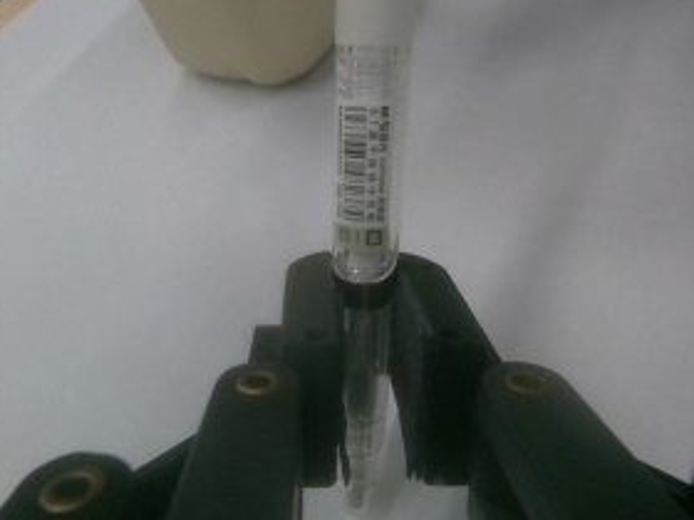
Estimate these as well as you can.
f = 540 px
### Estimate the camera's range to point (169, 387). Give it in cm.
16.0cm.

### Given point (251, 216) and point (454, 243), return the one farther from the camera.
Point (251, 216).

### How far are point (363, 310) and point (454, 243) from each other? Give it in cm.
8.3cm.

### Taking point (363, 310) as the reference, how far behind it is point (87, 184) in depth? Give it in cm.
13.4cm.

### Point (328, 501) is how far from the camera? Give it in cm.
12.0cm.

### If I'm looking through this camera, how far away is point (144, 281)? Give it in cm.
18.6cm.

